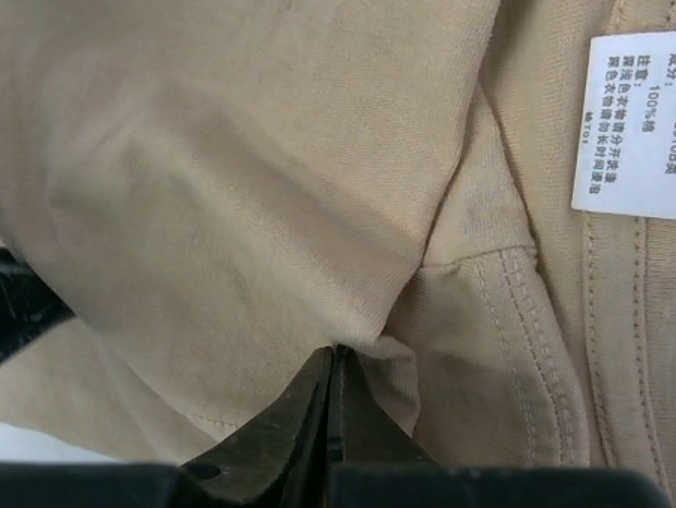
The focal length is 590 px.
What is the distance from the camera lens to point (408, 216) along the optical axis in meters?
0.129

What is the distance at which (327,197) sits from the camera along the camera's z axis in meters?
0.135

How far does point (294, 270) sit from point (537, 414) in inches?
2.33

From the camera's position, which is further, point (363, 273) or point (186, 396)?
point (186, 396)

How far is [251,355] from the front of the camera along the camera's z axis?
5.88 inches

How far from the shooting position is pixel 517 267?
0.118 m

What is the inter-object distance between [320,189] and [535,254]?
5.0 centimetres

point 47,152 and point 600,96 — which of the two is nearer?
point 600,96

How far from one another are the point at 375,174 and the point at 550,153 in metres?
0.037

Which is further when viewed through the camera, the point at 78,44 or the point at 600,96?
the point at 78,44

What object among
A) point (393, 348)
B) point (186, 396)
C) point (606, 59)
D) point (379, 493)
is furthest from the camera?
point (186, 396)

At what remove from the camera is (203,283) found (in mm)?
150

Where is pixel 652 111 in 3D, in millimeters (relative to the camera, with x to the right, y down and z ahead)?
(54, -24, 100)

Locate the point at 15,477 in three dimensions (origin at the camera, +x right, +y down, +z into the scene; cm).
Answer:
(-1.9, 1.3, 3.4)

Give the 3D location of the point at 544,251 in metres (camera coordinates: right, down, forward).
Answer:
(0.042, -0.001, 0.118)

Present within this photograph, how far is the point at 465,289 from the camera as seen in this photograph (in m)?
0.123

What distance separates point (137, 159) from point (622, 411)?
125mm

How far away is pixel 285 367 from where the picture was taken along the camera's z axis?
0.478ft

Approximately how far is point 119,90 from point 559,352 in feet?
0.408

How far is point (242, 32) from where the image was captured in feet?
0.463

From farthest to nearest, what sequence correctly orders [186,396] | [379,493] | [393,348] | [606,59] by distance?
[186,396]
[393,348]
[606,59]
[379,493]

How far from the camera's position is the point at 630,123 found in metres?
0.103

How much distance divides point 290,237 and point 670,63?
0.256 ft
